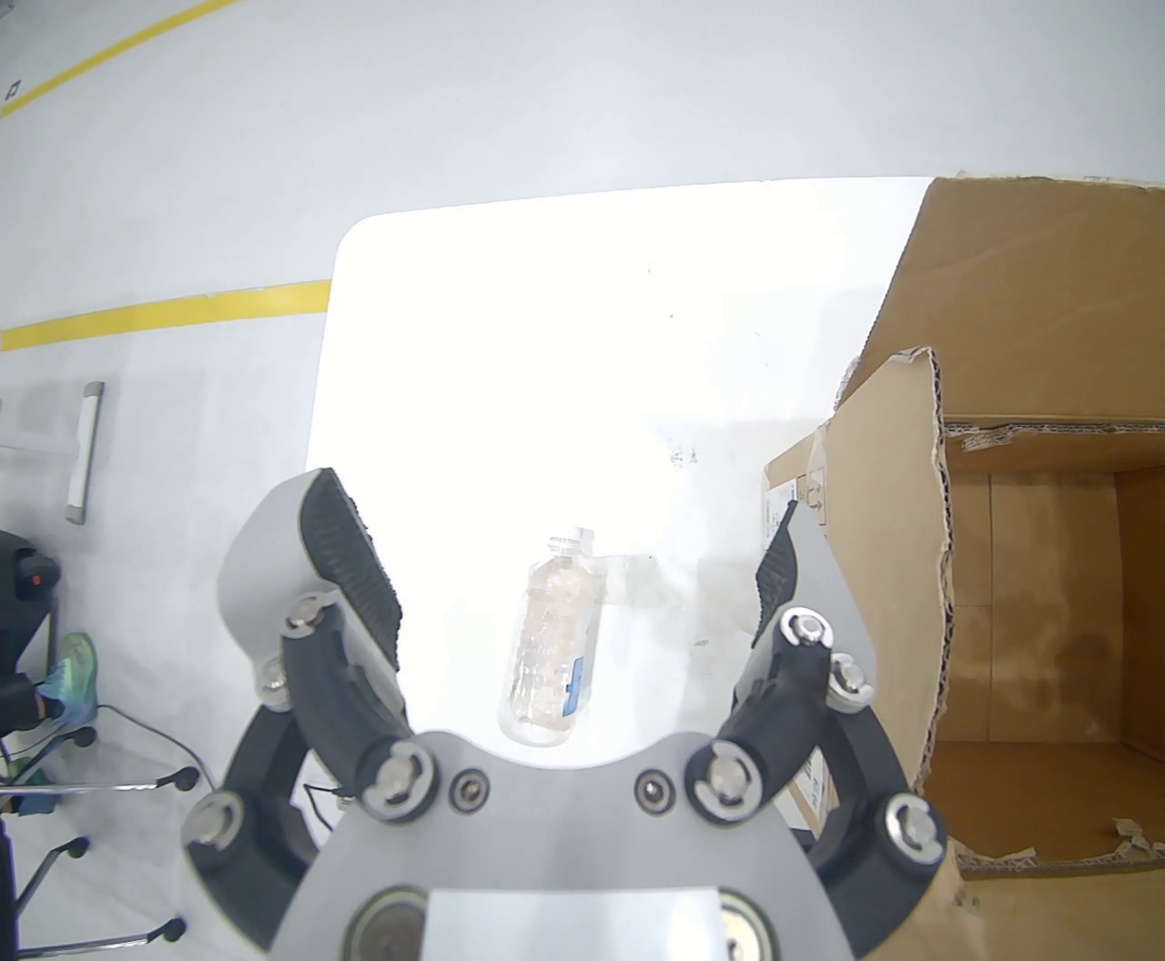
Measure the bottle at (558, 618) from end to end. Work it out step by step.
Actual span: about 21.0 cm
Endpoints: (531, 745), (578, 528)
Span in pixels = sqrt((578 - 531)^2 + (745 - 528)^2) = 222 px
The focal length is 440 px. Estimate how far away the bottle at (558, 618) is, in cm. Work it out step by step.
Depth = focal length * actual span / span in pixels = 440 * 21.0 / 222 = 41.6 cm
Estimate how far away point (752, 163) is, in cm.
103.6
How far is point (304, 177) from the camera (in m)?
1.29
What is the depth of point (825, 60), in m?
1.02
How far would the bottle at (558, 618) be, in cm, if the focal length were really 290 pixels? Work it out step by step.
Depth = focal length * actual span / span in pixels = 290 * 21.0 / 222 = 27.4 cm
